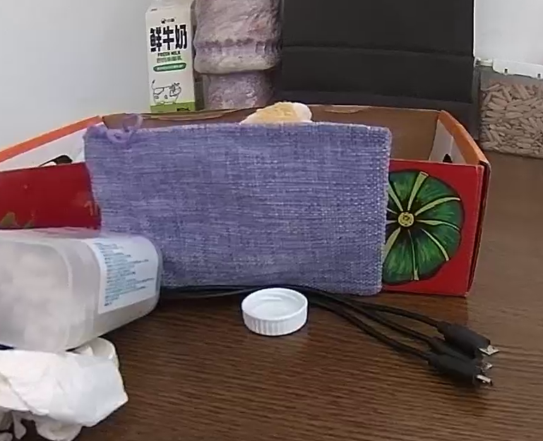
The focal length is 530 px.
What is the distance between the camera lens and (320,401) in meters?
0.188

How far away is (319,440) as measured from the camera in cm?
16.8

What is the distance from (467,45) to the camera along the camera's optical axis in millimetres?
609

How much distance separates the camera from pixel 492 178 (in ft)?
1.680

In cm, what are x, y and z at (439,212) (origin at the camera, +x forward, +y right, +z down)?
(24.5, 8.0, -0.6)

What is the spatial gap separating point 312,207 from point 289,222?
0.013m

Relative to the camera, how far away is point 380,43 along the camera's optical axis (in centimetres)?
65.8

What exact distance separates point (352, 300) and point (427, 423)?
9.0 cm

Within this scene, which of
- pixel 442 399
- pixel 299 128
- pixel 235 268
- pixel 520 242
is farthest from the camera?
pixel 520 242

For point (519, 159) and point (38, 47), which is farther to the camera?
point (38, 47)

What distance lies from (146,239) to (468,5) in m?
0.534

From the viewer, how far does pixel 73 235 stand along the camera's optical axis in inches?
8.39

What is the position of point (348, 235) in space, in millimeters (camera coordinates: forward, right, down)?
(235, 34, 6)

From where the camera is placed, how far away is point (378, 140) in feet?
0.697

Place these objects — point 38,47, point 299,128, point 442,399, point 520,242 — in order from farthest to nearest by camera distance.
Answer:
1. point 38,47
2. point 520,242
3. point 299,128
4. point 442,399

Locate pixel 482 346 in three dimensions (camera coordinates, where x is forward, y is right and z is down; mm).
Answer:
(196, 85, 48)

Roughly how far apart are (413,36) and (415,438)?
58.5 centimetres

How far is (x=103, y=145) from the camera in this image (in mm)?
246

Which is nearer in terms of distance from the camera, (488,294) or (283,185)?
(283,185)

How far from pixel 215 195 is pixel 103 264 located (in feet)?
0.212

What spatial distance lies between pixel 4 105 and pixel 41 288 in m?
1.044

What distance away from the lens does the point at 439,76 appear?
0.638 m

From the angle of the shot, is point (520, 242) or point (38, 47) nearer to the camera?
point (520, 242)
